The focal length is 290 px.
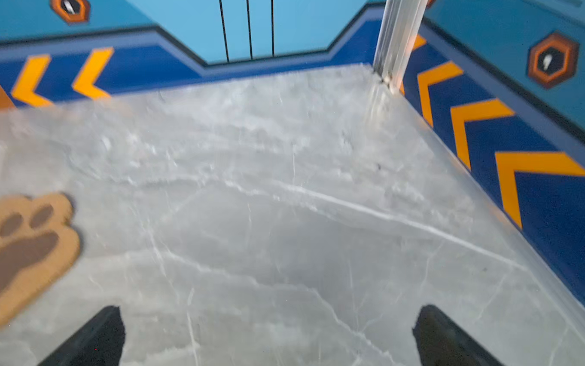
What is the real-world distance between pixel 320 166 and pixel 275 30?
0.228 metres

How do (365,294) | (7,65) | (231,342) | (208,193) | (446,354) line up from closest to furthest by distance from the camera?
1. (446,354)
2. (231,342)
3. (365,294)
4. (208,193)
5. (7,65)

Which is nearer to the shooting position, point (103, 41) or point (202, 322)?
point (202, 322)

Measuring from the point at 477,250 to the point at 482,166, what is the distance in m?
0.146

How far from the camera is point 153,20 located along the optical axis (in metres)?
0.366

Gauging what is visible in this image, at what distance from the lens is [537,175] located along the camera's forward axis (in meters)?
0.312

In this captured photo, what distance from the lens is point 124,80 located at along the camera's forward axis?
413mm

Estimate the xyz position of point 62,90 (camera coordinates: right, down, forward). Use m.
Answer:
(-0.343, -0.130, 0.399)

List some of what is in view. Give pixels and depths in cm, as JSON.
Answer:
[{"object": "paw mat", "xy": [0, 259], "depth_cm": 24.0}]

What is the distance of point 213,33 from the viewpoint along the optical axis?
0.400 meters

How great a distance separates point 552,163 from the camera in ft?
0.968

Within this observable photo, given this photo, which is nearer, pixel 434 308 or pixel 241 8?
pixel 434 308

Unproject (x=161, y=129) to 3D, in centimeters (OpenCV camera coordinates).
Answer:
(-16.8, -6.4, 35.4)

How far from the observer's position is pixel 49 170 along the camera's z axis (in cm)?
30.6

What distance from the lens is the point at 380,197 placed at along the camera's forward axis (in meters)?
0.303

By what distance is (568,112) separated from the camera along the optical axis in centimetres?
27.3

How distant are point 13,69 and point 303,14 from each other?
414mm

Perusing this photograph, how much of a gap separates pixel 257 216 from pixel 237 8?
28.2 cm
